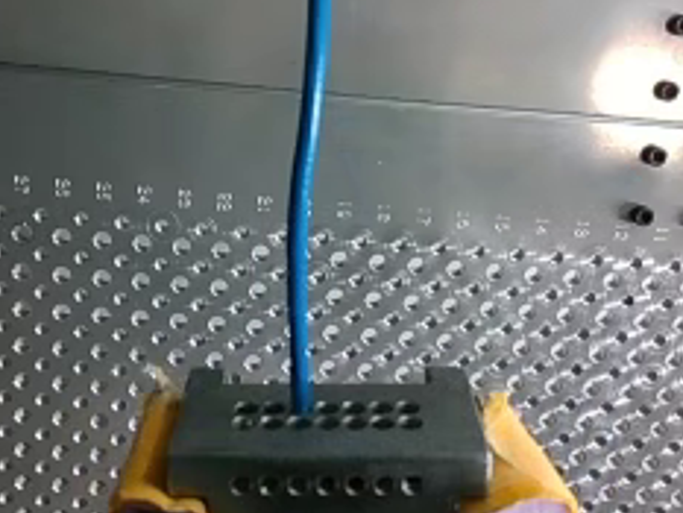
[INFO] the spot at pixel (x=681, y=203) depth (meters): 0.448
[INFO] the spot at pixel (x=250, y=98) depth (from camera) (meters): 0.426
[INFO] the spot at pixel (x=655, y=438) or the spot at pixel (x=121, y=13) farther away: spot at pixel (x=655, y=438)
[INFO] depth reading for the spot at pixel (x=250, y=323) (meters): 0.457
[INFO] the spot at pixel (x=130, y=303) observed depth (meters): 0.450
